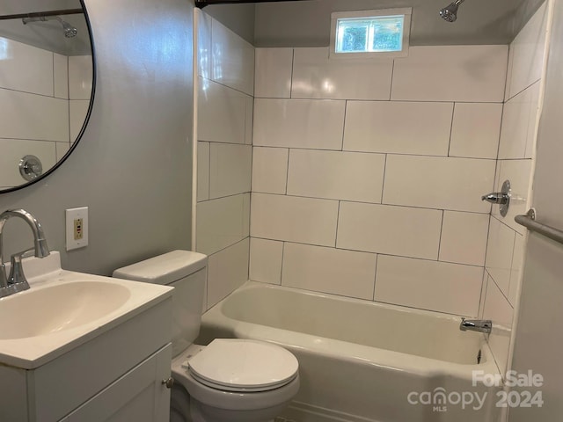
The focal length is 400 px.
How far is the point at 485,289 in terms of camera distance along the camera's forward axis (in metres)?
2.21

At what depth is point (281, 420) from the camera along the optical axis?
1993 mm

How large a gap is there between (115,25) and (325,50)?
4.48 feet

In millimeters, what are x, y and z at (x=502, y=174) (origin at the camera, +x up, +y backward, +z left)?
(183, -2018, -1107)

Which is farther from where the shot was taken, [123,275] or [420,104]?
[420,104]

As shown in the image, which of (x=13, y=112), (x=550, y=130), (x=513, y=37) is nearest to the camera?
(x=13, y=112)

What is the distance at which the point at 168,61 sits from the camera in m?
1.69

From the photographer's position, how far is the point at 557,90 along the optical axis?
4.05ft

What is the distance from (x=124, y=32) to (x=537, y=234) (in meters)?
1.55

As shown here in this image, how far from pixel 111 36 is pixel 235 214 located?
1.29 meters

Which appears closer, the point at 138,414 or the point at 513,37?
the point at 138,414

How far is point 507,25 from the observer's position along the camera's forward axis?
209 centimetres

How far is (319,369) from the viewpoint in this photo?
73.4 inches

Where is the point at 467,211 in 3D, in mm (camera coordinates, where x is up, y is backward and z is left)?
(-2, -2268, -1046)

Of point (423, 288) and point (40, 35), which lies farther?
point (423, 288)

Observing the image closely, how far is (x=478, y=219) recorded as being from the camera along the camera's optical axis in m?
2.25

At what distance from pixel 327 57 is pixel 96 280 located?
1843mm

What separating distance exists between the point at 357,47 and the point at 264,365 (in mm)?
1827

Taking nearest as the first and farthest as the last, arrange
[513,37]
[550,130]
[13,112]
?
[13,112] → [550,130] → [513,37]

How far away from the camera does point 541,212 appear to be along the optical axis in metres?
1.27

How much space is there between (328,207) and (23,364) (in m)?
1.95

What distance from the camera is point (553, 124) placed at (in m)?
1.25

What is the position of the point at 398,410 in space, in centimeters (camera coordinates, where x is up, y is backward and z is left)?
(-89, -179, -52)
